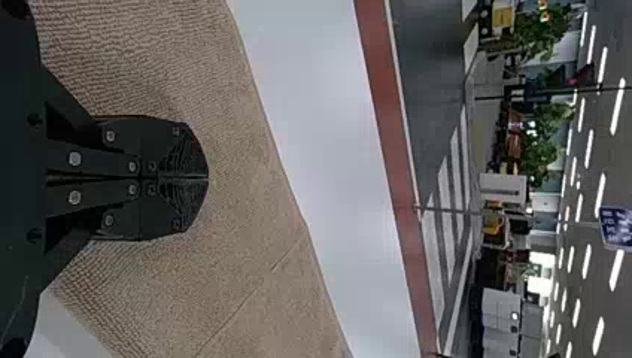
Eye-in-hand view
Prompt: Depth reading at point 512,196?
Response: about 6.74 meters

Prompt: How far away does point 407,14 sit from the point where this was shot?
Response: about 3.08 meters

Prompt: How far apart are point 453,264 and point 470,240 in real space, point to point?
Response: about 1.93 meters

Prompt: what is distance between point 407,14 and point 510,333
Response: about 6.98 meters

Prompt: Give me the depth of point 453,264.
Response: about 5.71 meters

